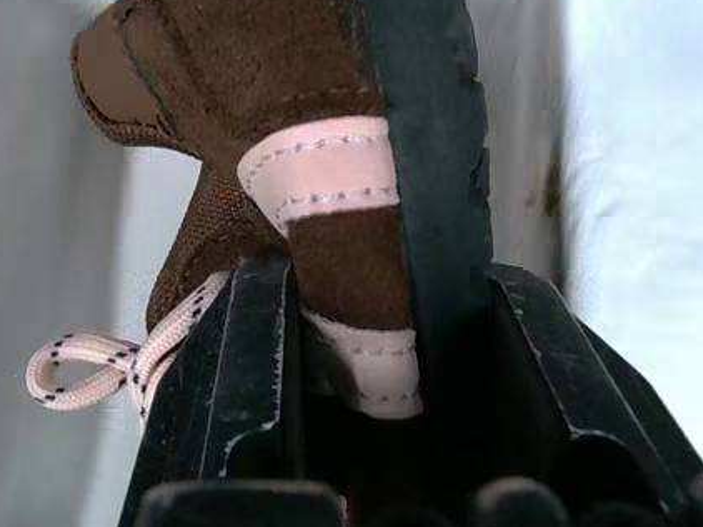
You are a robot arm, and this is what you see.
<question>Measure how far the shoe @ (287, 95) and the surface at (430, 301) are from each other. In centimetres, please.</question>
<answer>2.9</answer>
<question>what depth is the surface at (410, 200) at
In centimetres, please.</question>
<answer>7.4</answer>
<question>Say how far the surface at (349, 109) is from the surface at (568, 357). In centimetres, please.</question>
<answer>3.6</answer>
